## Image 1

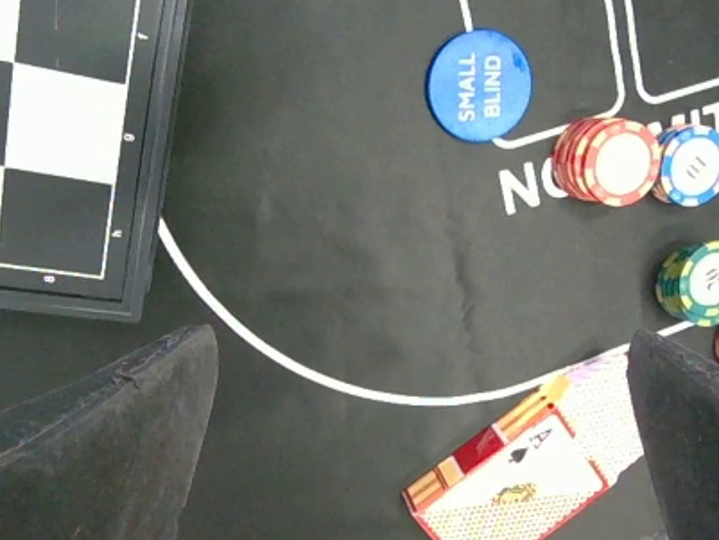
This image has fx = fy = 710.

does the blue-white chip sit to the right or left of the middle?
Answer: right
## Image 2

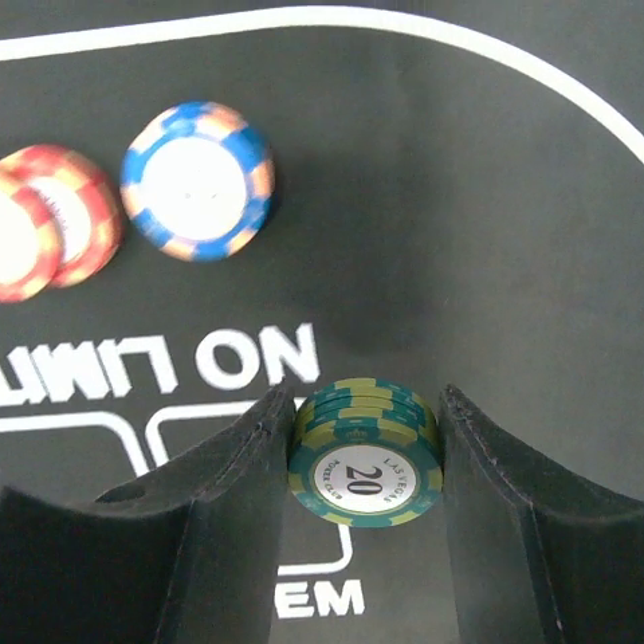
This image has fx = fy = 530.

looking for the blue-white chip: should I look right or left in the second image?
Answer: left
